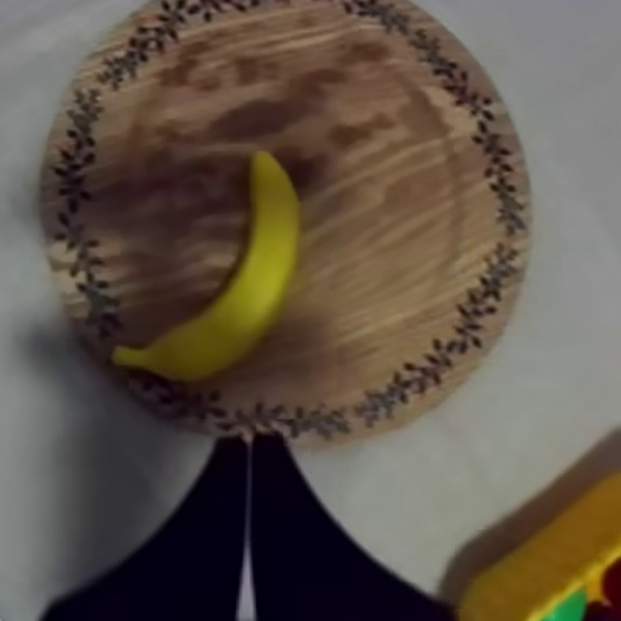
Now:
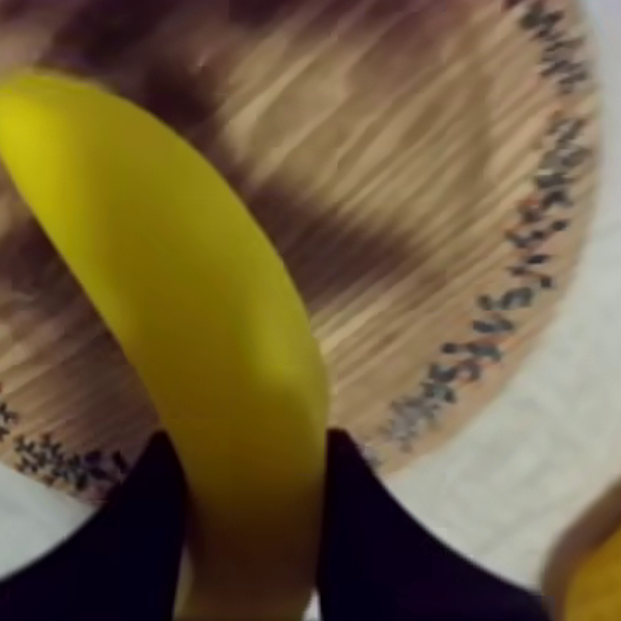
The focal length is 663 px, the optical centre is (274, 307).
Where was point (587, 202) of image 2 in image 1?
[510, 301]
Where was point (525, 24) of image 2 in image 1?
[493, 187]
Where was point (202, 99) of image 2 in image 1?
[302, 176]
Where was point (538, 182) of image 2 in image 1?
[483, 280]
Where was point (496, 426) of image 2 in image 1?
[426, 440]
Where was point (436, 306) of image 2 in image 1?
[406, 338]
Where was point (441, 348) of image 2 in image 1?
[404, 365]
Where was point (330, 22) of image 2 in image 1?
[384, 156]
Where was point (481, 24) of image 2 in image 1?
[468, 181]
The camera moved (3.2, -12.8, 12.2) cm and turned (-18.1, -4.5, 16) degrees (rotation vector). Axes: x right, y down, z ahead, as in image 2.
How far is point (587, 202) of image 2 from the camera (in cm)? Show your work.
In image 1: (510, 301)
Lens distortion: too large to triangulate
Depth ~ 23.7 cm
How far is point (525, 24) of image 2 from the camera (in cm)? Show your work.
In image 1: (493, 187)
Lens distortion: too large to triangulate
Depth ~ 22.0 cm
